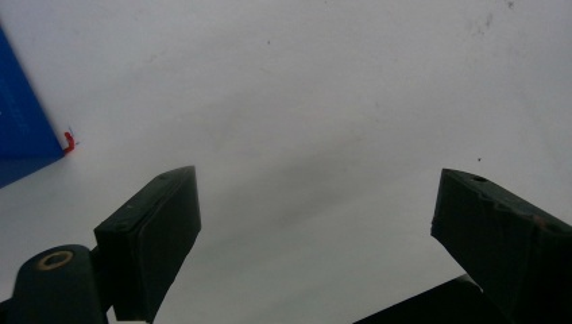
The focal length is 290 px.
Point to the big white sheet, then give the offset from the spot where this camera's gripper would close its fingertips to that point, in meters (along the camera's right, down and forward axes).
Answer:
[324,101], offset (0.010, -0.038, 0.035)

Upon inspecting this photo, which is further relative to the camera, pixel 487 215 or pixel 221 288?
pixel 221 288

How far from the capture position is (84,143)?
147 mm

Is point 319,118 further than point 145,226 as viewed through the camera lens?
Yes

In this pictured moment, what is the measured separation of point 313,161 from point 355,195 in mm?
28

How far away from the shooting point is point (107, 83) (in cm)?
14.5

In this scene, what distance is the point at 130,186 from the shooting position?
0.490 ft

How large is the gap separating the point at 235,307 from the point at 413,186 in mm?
114

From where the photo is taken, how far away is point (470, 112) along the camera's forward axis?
0.151 m

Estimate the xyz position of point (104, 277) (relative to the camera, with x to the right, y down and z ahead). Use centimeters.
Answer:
(-4.0, 2.5, 6.3)

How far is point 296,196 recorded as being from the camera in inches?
5.99

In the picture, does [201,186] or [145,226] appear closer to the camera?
[145,226]

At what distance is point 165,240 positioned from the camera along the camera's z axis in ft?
0.250

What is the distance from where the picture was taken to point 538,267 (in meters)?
0.060

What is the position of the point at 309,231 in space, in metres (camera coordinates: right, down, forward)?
(0.012, 0.036, 0.154)

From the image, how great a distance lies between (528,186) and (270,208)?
13.8 centimetres

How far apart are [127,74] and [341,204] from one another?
0.127 meters

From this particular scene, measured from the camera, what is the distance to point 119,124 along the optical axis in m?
0.147
